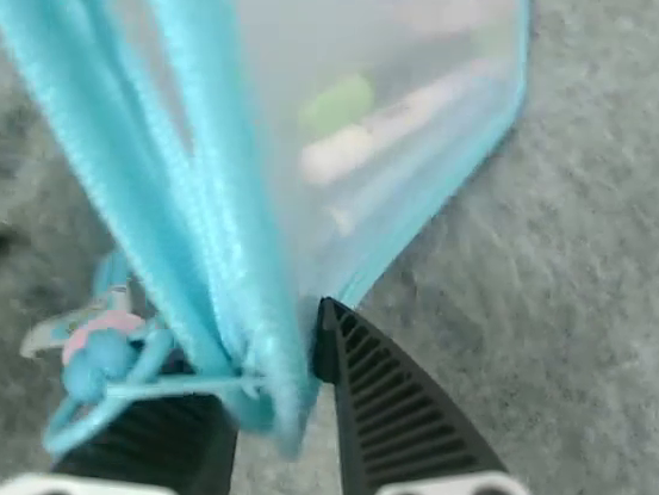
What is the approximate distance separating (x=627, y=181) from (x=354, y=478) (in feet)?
0.708

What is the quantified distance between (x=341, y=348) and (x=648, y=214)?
195 millimetres

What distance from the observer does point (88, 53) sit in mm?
71

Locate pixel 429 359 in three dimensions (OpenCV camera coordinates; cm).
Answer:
(4.1, 4.6, 22.1)

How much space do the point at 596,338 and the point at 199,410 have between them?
19.3 cm

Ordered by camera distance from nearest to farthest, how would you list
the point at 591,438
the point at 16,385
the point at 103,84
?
the point at 103,84 < the point at 16,385 < the point at 591,438

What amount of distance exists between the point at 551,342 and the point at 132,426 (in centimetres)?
18.9

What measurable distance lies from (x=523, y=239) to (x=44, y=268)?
19.4cm

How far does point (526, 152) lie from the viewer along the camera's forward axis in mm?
238

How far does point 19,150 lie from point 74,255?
0.046 meters

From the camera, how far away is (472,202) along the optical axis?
0.232m

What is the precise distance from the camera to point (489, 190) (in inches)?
9.19

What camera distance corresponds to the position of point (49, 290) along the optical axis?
0.204 meters

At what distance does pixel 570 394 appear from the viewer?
227 millimetres

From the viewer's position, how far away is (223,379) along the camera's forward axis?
0.321ft

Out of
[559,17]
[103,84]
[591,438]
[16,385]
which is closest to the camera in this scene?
[103,84]

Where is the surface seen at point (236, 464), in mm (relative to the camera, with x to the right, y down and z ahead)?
(-35, 82, 207)

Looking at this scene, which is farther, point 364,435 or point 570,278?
point 570,278

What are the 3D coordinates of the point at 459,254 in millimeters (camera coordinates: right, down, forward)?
(55, 3, 228)

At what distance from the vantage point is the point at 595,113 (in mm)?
246

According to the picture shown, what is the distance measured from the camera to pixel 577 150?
242mm

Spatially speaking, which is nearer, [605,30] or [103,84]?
[103,84]

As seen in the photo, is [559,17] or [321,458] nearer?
[321,458]
